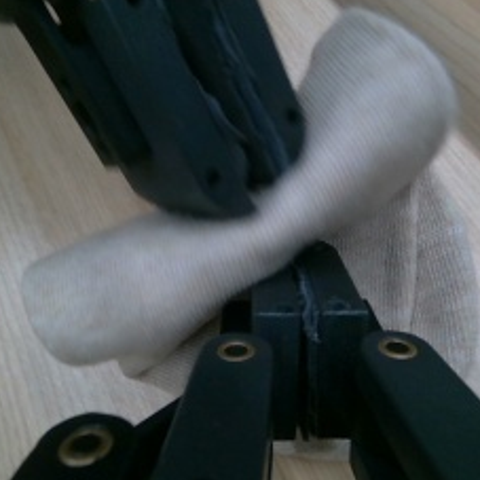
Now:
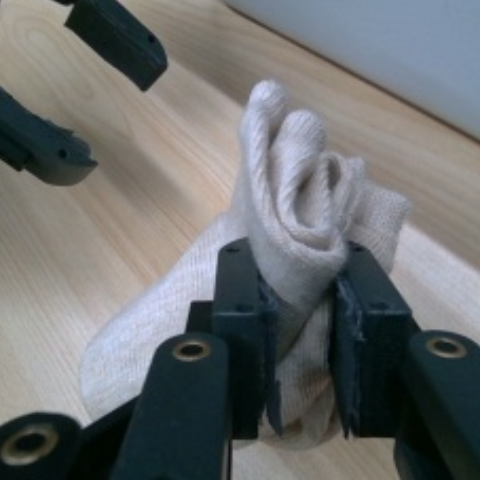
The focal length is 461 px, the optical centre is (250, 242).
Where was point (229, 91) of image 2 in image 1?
out of view
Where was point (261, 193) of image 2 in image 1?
moved
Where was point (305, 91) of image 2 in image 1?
out of view
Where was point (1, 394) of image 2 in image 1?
out of view
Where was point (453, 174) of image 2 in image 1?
out of view
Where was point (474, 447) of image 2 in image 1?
on the gripper
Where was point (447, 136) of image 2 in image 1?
out of view
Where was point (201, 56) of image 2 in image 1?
out of view
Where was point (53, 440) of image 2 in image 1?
on the gripper
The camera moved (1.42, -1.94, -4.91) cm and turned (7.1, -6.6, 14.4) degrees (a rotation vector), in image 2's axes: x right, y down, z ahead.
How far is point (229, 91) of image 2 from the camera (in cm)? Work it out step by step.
Same point in image 1: out of view, so can't triangulate
Depth ≈ 23.6 cm
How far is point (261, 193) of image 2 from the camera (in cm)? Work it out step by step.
Same point in image 1: it moved, so can't triangulate
Depth ≈ 8.7 cm
